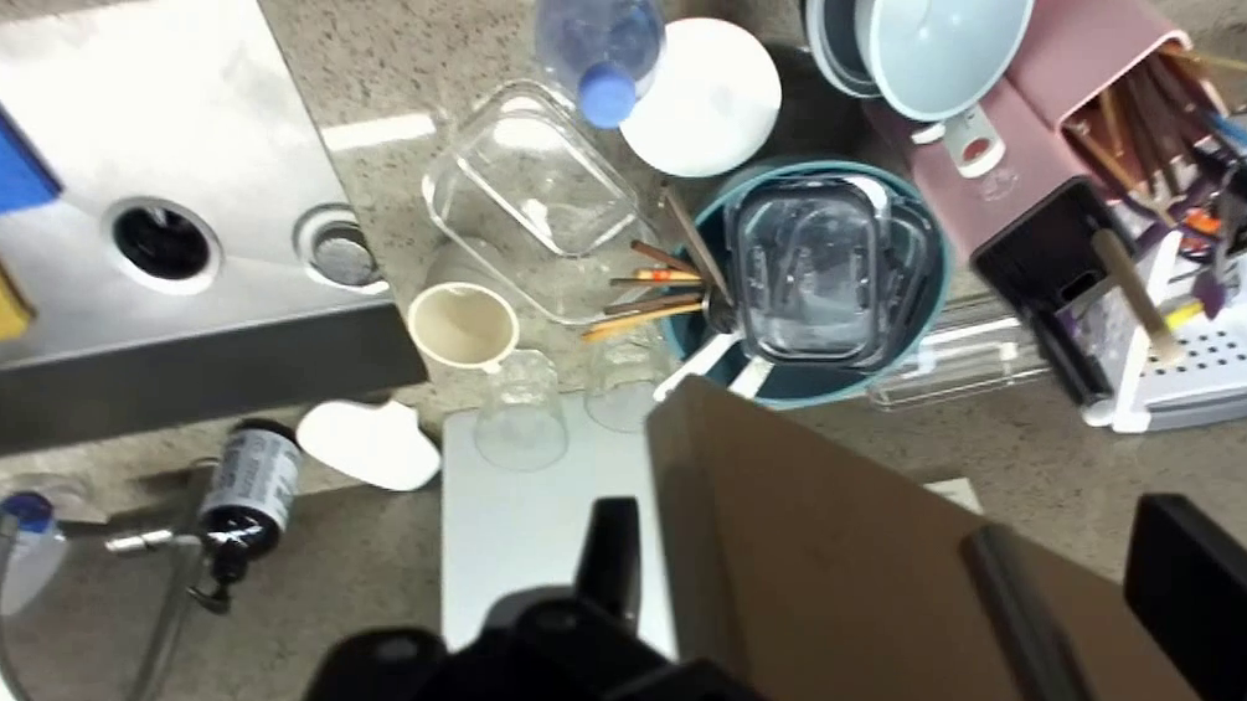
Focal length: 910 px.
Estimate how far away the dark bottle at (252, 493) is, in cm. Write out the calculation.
True span ≈ 19.9 cm
Endpoints: (209, 608), (278, 425)
Span in pixels = sqrt((278 - 209)^2 + (608 - 425)^2) = 196 px
Distance from the camera = focal length * true span / span in pixels = 910 * 19.9 / 196 = 92.4 cm
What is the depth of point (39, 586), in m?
0.90
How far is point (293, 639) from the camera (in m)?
0.88
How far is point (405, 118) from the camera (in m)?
0.74
